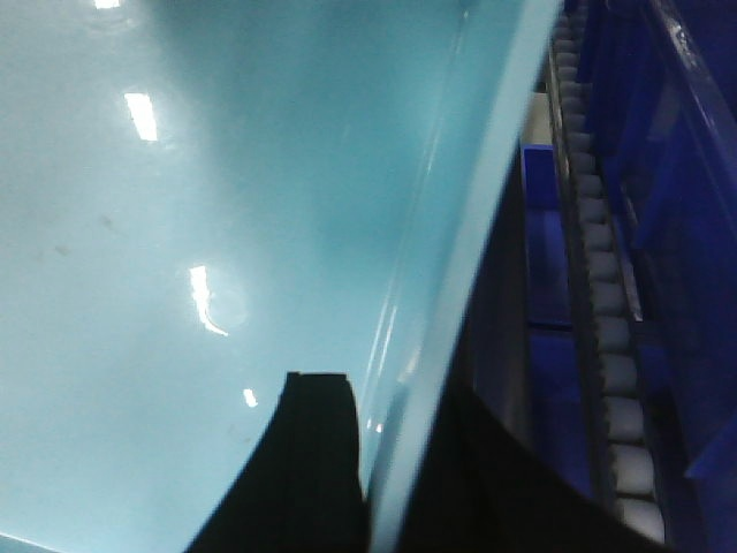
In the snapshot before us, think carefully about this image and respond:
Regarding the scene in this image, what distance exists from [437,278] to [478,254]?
1.0cm

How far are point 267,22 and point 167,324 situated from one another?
0.315ft

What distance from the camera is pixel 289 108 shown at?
172mm

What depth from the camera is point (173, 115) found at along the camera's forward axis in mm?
172

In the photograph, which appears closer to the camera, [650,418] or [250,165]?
[250,165]

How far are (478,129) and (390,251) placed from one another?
0.256 ft

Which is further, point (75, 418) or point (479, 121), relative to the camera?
point (75, 418)

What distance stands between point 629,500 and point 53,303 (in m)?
0.347

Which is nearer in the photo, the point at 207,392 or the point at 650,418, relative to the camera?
the point at 207,392

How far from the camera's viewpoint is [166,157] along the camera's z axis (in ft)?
0.565

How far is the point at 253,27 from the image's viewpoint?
17.2cm

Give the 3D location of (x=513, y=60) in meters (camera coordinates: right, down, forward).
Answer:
(0.021, -0.028, 0.082)

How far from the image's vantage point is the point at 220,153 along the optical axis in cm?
17.2

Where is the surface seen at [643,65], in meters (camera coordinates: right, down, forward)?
(0.207, -0.146, 0.435)

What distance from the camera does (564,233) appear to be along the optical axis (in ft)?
1.614

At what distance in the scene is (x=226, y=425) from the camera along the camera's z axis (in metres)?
0.176

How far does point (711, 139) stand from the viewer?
29.0cm

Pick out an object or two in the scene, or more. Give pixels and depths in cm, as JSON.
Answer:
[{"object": "roller track", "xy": [605, 334], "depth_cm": 44.4}]
